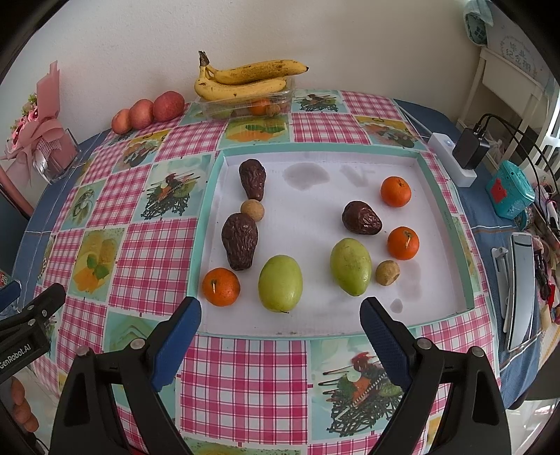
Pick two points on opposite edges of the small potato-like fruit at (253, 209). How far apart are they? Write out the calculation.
Actual size ≈ 2.7 cm
Edge pixels: (243, 202), (263, 215)
Size in the image = sqrt((263 - 243)^2 + (215 - 202)^2) = 24 px
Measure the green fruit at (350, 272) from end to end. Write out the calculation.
Actual size ≈ 5.2 cm
Edge pixels: (350, 238), (350, 295)
Size in the image = 295 - 238 = 57 px
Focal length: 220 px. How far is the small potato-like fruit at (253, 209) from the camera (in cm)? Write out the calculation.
Depth = focal length * actual size / size in the image = 220 * 2.7 / 24 = 24.8 cm
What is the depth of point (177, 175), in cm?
30.0
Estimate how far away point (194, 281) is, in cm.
19.5
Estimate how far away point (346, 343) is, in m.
0.180
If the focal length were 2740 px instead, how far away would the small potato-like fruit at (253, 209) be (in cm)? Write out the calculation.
Depth = focal length * actual size / size in the image = 2740 * 2.7 / 24 = 308.3 cm
